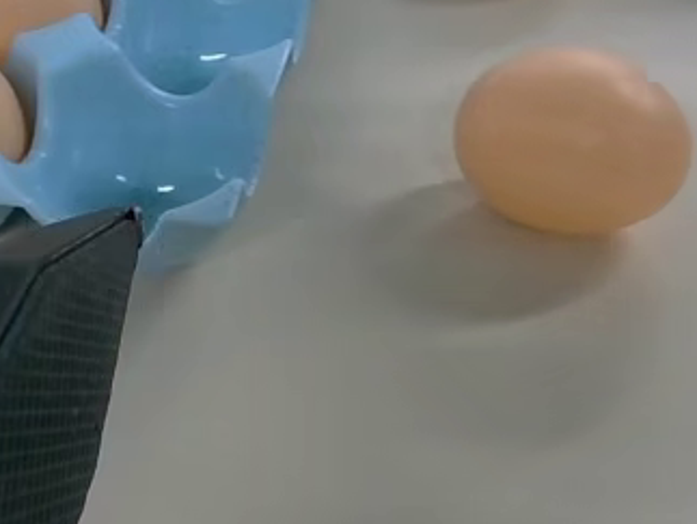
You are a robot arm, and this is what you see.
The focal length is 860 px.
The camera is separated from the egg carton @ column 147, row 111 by 7.4 inches.
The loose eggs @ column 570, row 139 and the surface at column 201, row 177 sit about 3.1 inches from each other.
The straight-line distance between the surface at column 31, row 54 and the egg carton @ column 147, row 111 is 1.1 inches.
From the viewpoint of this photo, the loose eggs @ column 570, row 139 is 6.7 inches away.
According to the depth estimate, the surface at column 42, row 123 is 7.1 inches from the camera.
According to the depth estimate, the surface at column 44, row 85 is 7.0 inches from the camera.
